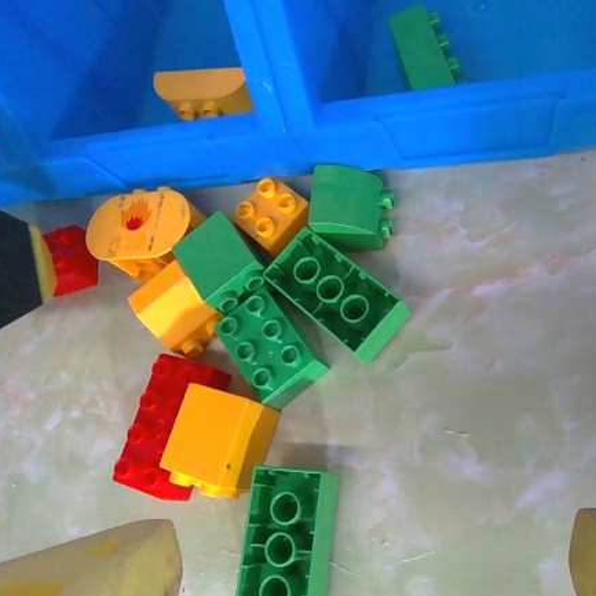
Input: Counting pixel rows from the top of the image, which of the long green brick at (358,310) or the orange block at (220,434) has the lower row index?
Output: The long green brick.
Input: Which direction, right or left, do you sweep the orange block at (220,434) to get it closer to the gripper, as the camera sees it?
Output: Right.
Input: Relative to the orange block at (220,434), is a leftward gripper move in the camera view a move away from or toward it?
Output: Toward.
